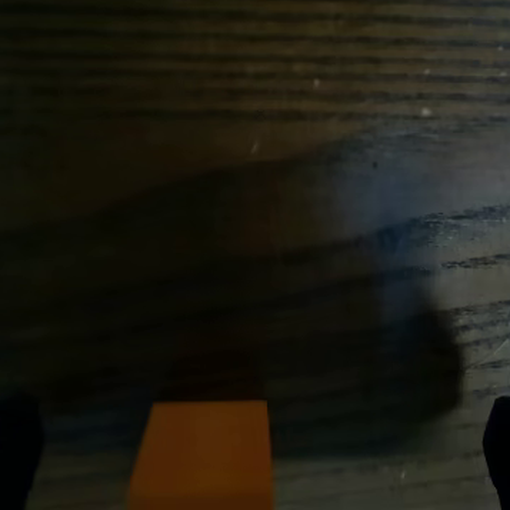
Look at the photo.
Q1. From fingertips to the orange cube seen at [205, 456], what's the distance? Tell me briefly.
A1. The distance separating the orange cube seen at [205, 456] from the fingertips is 1.4 cm.

